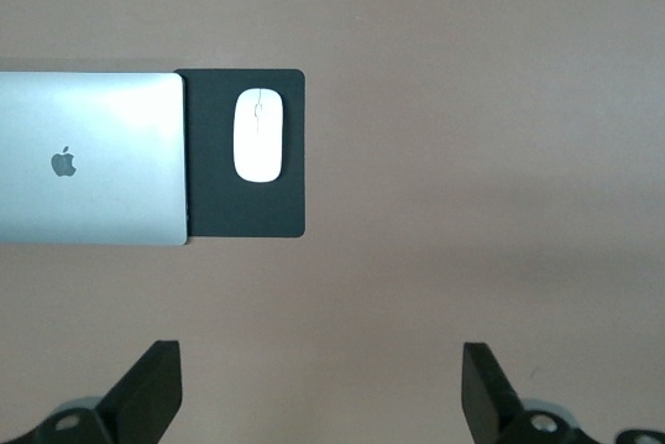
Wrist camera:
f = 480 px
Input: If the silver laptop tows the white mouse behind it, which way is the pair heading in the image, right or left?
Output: left
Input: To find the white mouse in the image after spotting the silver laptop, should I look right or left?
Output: right
